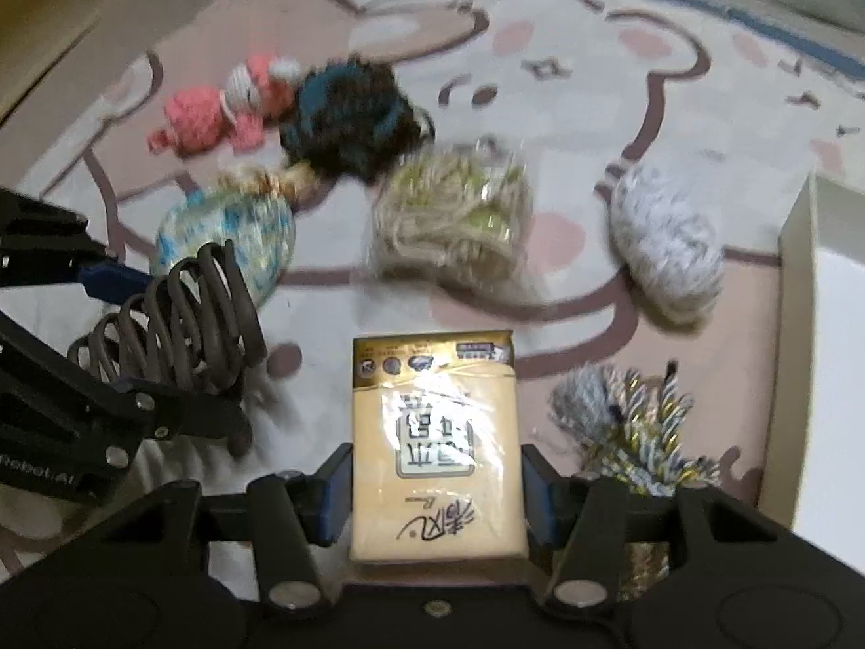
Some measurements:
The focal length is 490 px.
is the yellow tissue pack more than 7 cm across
nope
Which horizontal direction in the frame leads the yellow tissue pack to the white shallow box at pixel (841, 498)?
right
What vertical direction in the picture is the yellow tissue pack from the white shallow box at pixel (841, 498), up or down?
up
